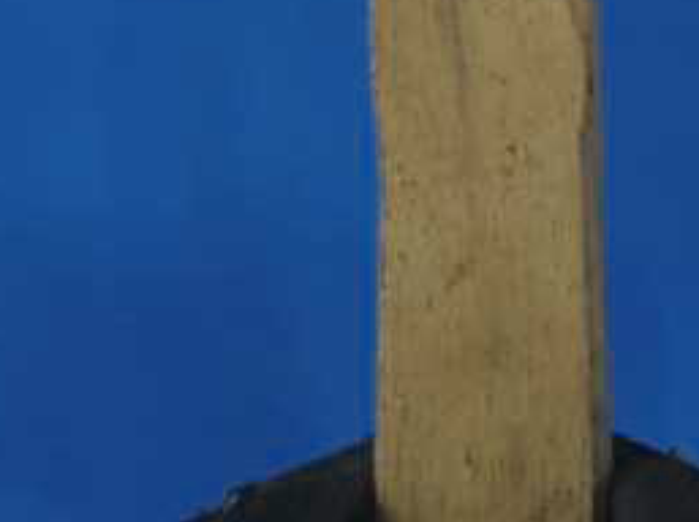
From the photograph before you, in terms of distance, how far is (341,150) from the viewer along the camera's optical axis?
0.289 m

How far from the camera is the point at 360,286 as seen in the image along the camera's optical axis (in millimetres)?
280

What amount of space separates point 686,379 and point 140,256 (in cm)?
8.8

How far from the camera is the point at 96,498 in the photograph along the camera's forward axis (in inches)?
10.64

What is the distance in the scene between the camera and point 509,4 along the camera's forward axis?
136 millimetres

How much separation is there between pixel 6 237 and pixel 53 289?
12 mm

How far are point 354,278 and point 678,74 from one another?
0.208 ft

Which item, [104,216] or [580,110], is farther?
[104,216]

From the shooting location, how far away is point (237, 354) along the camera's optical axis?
0.909ft

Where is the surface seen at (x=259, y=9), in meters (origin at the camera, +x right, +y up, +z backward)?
(-0.015, 0.042, -0.300)

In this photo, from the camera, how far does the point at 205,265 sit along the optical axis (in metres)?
0.283

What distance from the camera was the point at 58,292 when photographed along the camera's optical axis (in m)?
0.283

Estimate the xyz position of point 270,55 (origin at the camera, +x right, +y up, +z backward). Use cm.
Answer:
(-1.3, 3.4, -29.6)

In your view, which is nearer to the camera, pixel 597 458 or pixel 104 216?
pixel 597 458

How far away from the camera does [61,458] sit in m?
0.273

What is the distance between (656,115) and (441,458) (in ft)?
0.561

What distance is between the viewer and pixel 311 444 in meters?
0.270

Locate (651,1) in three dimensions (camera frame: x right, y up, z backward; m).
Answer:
(0.050, 0.043, -0.295)

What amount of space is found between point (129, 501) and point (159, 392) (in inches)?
0.69

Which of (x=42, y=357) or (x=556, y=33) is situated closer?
(x=556, y=33)
